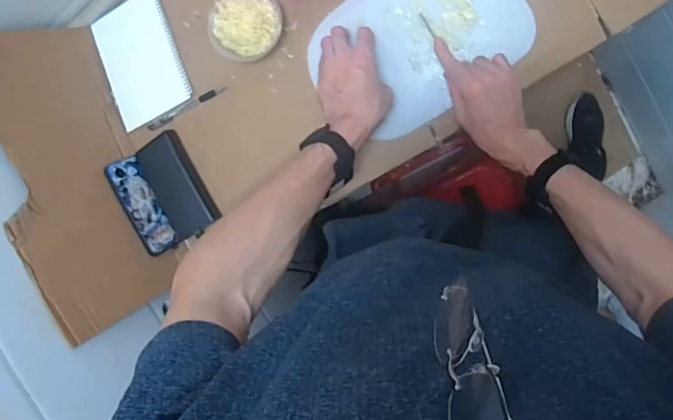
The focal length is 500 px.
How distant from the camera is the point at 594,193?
45.9 centimetres

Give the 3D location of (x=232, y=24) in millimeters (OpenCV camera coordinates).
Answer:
(-144, -248, 625)

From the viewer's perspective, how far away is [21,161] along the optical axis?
581 mm

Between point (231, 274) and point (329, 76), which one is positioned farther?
point (329, 76)

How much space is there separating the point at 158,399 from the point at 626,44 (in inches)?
47.22

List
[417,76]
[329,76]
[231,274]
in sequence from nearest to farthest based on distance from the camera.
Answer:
[231,274]
[329,76]
[417,76]

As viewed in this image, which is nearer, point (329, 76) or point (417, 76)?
point (329, 76)

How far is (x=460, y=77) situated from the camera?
0.574 m

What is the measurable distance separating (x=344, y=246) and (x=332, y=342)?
245mm

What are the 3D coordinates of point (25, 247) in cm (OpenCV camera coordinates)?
(-40.5, 6.4, 55.3)

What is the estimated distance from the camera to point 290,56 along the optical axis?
2.242ft

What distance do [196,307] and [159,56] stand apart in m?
0.508

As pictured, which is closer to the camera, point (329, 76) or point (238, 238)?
point (238, 238)

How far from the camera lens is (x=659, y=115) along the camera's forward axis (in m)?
1.065

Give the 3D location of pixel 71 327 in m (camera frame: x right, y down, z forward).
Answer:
(-0.340, 0.164, 0.562)

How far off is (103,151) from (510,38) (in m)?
0.626

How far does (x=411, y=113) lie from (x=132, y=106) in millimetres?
442

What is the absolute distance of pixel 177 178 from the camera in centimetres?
73.8

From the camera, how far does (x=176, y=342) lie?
1.074 ft

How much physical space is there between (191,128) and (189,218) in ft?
0.455

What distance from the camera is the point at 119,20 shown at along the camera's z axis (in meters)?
0.724

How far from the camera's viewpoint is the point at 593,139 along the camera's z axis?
126.0 centimetres

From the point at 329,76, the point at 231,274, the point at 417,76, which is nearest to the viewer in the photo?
the point at 231,274
